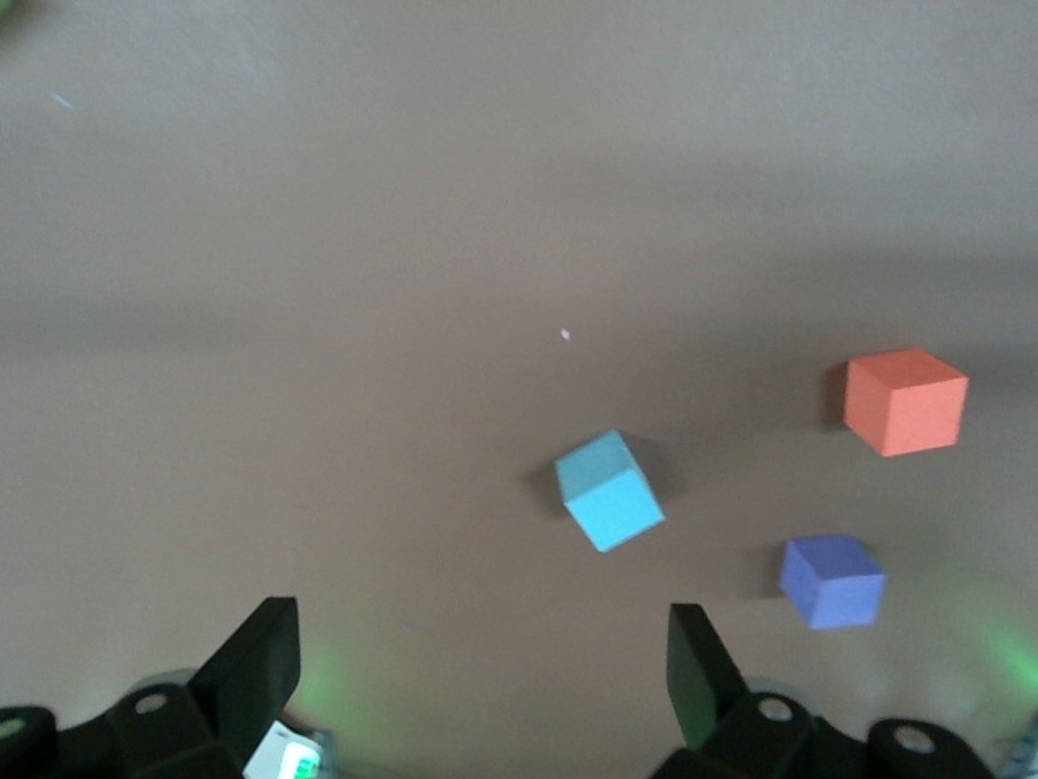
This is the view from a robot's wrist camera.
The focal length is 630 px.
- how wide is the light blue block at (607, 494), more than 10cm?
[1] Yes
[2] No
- [2] No
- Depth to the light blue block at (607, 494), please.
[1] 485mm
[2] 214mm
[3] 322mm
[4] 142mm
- [1] 485mm
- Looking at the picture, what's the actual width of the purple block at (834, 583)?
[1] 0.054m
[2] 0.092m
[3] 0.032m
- [2] 0.092m
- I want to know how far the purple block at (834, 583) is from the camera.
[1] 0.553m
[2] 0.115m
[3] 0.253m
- [1] 0.553m
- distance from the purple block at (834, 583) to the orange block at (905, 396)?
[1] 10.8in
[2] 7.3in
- [2] 7.3in
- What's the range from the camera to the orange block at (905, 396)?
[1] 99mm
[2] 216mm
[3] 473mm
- [3] 473mm
